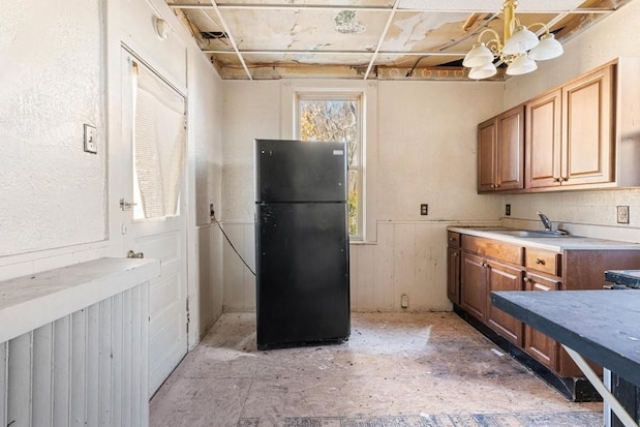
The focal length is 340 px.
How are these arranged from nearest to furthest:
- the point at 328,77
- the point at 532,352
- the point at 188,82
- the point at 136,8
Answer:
the point at 136,8 < the point at 532,352 < the point at 188,82 < the point at 328,77

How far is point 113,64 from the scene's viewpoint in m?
1.59

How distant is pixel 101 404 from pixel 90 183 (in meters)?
0.88

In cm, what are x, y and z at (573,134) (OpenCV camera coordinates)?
(166, -51, 224)

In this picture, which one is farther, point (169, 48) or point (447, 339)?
point (447, 339)

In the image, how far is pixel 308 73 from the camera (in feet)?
11.5

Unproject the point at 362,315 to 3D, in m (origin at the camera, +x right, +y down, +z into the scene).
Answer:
(0.43, 1.04, 3.46)

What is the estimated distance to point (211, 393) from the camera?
2.05 m

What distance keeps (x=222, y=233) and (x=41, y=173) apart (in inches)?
91.9

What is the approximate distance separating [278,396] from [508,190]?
2.51 meters

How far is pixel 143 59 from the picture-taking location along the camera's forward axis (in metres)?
1.88

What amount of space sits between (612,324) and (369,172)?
281 centimetres

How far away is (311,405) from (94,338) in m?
1.34

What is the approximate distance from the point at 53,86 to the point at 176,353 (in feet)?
6.02

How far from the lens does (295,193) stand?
266 cm

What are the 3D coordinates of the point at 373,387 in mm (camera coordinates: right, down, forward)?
(335, 1084, 2128)

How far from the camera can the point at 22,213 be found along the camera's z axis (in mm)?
1080

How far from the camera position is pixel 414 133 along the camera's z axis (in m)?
3.58

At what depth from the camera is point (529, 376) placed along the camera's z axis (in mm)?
2248

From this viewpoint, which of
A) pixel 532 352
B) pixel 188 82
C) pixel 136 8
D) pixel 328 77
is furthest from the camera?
pixel 328 77

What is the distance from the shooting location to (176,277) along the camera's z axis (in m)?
2.38

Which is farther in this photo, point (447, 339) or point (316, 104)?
point (316, 104)
